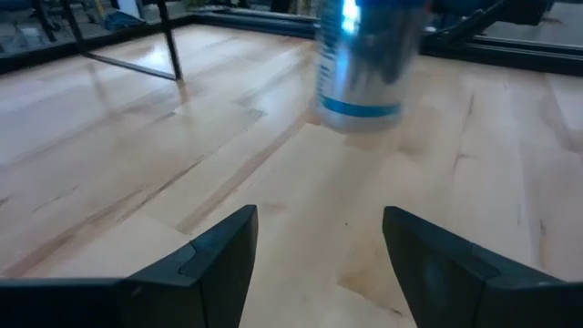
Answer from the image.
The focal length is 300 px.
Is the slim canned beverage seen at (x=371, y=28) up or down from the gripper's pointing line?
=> up
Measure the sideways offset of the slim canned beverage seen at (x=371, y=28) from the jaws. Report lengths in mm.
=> 46 millimeters right
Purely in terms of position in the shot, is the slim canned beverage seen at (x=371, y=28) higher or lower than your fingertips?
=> higher
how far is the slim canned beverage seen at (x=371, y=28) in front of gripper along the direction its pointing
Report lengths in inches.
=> 5.5 inches
